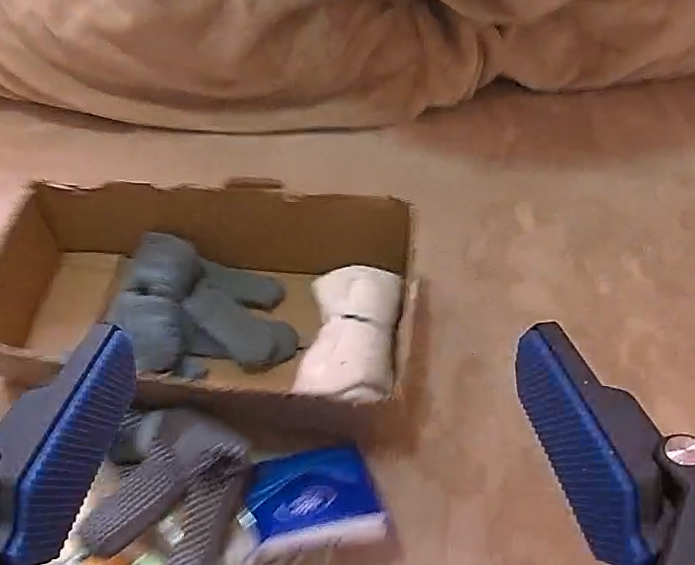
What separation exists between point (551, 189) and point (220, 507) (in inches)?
12.04

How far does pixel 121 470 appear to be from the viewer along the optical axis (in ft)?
1.020

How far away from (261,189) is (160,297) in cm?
8.7

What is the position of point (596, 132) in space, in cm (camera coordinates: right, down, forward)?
(20.5, -11.5, 43.9)

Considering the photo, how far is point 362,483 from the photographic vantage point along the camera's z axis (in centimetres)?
26.6

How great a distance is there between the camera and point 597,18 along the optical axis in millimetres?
413

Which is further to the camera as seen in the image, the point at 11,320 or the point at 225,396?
the point at 11,320

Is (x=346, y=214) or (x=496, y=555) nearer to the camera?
(x=496, y=555)

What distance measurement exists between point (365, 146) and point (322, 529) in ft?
1.008

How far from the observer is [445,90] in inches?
17.75

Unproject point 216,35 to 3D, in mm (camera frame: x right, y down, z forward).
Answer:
(-103, -190, 423)

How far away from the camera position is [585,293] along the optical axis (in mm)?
351

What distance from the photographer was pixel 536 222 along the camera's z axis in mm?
390

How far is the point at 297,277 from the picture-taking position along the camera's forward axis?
378 mm

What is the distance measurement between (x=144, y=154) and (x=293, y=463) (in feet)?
1.024

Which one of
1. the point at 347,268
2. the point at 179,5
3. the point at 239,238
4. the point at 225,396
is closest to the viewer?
the point at 225,396

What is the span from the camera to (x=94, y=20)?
43.3cm

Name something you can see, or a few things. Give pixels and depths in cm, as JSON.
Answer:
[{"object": "open cardboard box", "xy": [230, 214], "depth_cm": 35.0}, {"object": "bed", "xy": [670, 233], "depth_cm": 37.0}, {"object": "blue packet", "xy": [316, 501], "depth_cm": 25.4}]
